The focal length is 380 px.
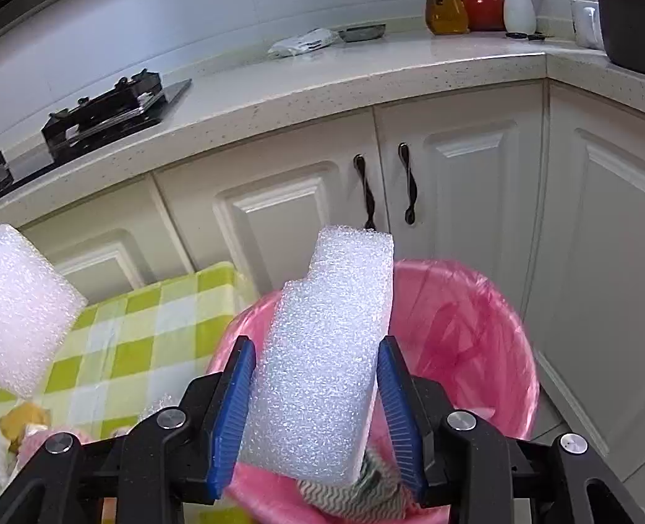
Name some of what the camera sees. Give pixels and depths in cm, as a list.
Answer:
- pink-lined trash bin [466, 329]: 30.8 cm

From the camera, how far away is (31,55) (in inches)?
27.39

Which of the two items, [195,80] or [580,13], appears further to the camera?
[195,80]

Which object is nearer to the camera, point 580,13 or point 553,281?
point 580,13

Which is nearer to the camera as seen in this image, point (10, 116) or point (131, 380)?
point (131, 380)

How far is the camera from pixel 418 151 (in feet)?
1.666

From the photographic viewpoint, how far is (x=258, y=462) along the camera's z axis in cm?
10.3

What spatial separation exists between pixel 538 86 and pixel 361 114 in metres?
0.299

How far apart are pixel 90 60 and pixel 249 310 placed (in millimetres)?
905

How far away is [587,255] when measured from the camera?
51.9 centimetres

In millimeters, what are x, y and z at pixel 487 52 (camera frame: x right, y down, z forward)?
(237, -297, 447)

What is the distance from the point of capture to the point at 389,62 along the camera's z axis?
462mm

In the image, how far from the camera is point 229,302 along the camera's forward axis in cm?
45.1

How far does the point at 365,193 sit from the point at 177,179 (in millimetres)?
252

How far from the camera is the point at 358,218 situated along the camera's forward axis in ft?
1.793

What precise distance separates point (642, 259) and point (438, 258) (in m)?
0.341

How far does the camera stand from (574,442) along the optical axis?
66mm

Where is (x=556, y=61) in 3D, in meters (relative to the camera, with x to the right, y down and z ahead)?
(0.335, -0.281, 0.410)
